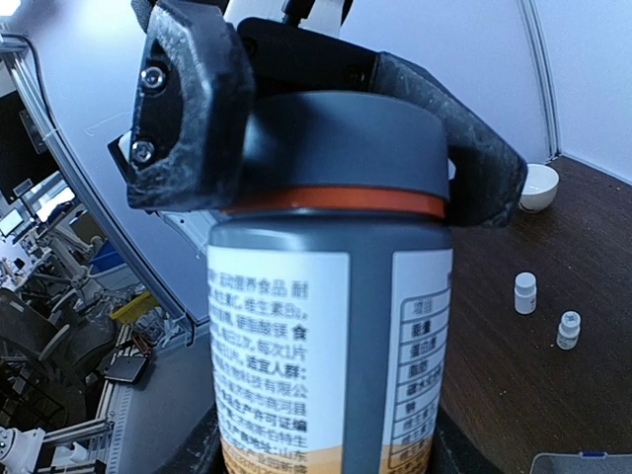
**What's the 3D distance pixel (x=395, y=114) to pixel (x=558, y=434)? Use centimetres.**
41.6 centimetres or so.

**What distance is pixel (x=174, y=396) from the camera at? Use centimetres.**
Around 56.2 centimetres.

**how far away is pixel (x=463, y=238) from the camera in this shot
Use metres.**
Around 0.609 metres.

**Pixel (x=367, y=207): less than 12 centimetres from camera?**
yep

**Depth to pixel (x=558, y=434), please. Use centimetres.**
It's roughly 26.6 centimetres from the lens.

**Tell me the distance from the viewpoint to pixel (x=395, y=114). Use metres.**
It's 0.052 metres away.

